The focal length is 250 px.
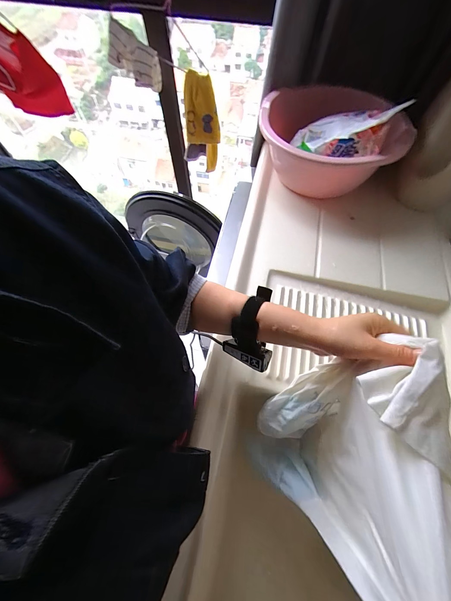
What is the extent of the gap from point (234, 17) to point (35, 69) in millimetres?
610

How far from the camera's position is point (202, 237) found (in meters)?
0.973

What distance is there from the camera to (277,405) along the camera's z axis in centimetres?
42.0

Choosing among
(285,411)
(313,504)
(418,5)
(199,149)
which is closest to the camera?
(313,504)

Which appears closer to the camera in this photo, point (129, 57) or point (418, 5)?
point (418, 5)

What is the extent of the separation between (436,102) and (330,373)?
0.651 meters

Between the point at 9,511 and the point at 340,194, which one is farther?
the point at 340,194

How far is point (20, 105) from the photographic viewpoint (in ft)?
2.647

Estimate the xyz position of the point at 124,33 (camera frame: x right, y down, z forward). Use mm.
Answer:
(-264, -697, 645)

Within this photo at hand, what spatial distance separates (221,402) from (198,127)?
0.814 m

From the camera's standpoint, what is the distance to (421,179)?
529 mm

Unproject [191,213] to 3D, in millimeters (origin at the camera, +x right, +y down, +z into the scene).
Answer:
(-128, -325, 923)

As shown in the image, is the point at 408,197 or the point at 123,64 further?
the point at 123,64

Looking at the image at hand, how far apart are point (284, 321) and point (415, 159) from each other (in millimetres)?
555

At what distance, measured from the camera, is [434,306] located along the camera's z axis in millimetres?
490

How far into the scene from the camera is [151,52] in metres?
0.666

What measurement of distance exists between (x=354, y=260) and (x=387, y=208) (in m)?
0.148

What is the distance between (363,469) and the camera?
0.888 ft

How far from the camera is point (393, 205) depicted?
58.7 centimetres

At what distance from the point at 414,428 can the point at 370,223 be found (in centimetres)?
52.6

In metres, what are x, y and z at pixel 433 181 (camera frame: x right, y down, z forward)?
(0.435, -0.248, 0.515)

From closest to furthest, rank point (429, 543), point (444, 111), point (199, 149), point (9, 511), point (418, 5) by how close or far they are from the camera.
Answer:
point (9, 511), point (429, 543), point (444, 111), point (418, 5), point (199, 149)

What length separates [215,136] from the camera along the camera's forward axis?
78.5 cm
